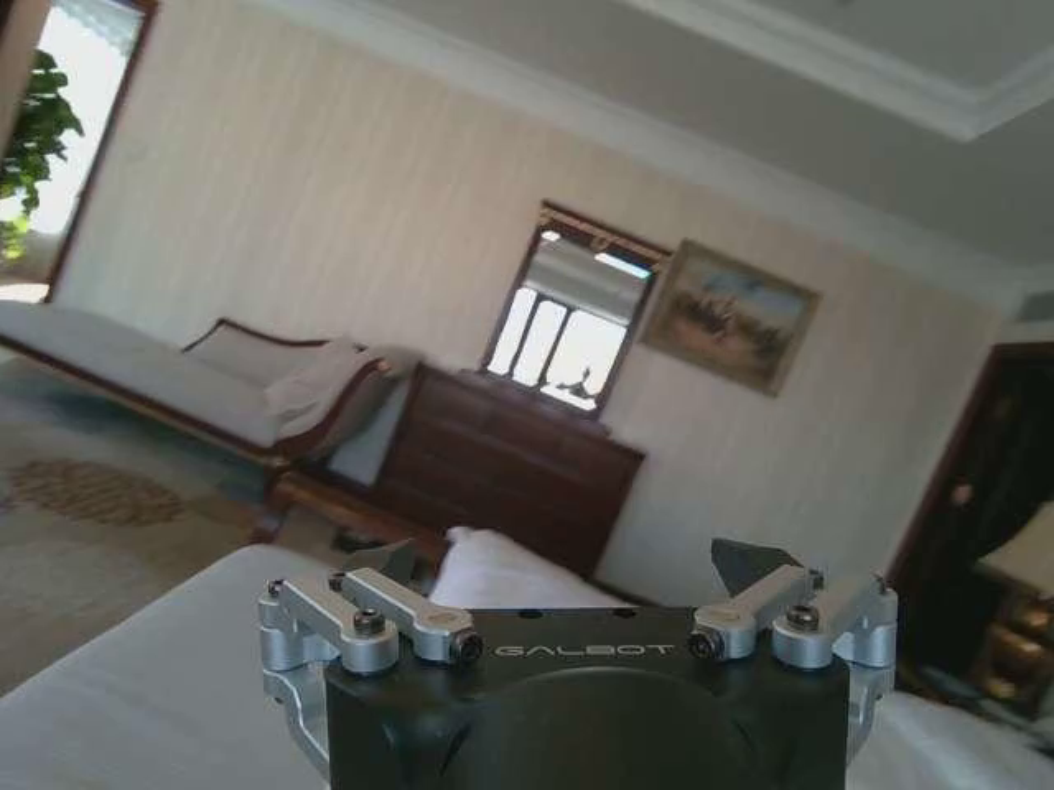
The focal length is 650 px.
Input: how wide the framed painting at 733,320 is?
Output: 80.0 cm
